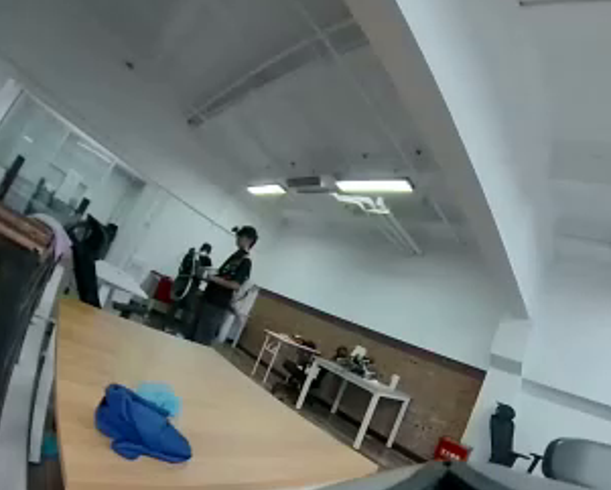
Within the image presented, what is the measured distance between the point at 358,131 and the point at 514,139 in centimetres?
239.1

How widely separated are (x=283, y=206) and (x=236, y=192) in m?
1.037

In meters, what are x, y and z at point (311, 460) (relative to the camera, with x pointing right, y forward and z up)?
(-0.027, 0.733, -0.569)

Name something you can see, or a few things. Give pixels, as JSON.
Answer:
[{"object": "dark blue trash", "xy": [143, 425]}]

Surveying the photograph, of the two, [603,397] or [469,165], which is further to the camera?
[603,397]

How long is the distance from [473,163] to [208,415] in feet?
5.183

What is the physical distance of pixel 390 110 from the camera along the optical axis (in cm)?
326.8

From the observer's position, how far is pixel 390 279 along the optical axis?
4.783m

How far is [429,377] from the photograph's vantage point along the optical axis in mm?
3528

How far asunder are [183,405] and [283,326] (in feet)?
17.961

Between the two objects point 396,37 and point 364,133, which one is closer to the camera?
point 396,37

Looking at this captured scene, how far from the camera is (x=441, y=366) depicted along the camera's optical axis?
3481mm

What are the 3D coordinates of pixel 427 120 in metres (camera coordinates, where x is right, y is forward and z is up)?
(0.536, 1.400, 0.621)

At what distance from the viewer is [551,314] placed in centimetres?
266.8

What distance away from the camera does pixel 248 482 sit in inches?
21.59

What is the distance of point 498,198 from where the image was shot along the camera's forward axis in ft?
5.515

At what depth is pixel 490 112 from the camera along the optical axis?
1485 mm

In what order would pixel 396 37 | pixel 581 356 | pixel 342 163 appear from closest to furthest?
1. pixel 396 37
2. pixel 581 356
3. pixel 342 163
